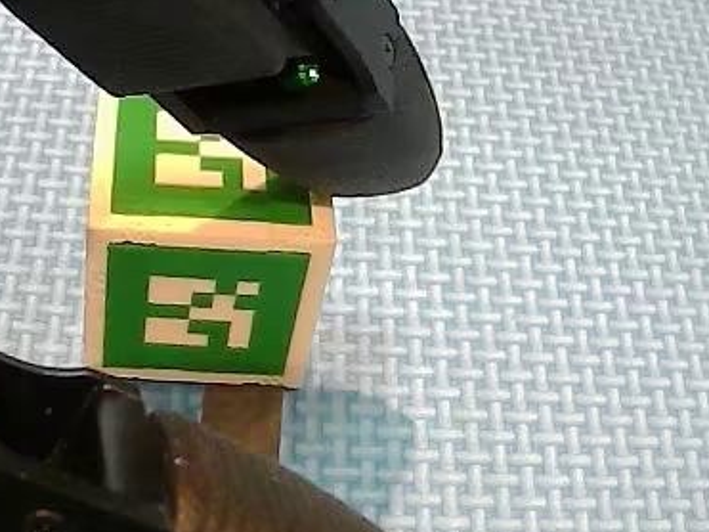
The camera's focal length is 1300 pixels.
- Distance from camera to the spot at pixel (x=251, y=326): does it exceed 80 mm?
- Yes
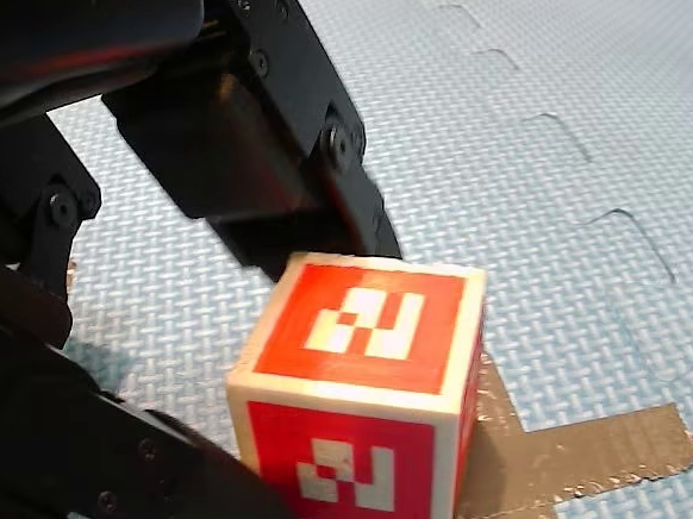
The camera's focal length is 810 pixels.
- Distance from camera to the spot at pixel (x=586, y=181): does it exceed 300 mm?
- No
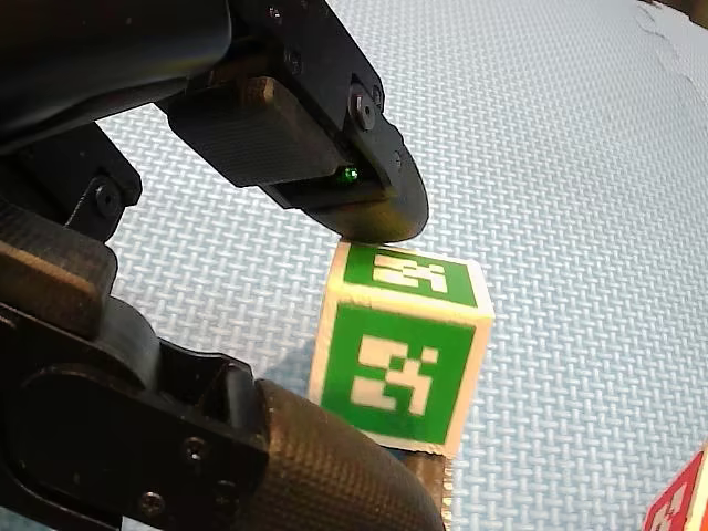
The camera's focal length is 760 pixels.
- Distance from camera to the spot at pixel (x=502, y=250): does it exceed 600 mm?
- No
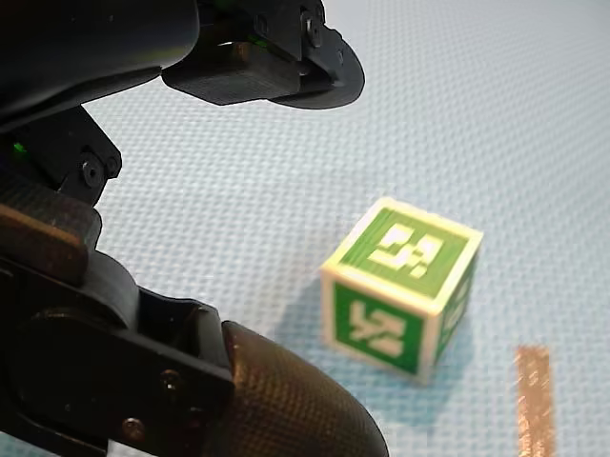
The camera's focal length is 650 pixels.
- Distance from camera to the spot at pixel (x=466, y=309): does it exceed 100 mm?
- Yes
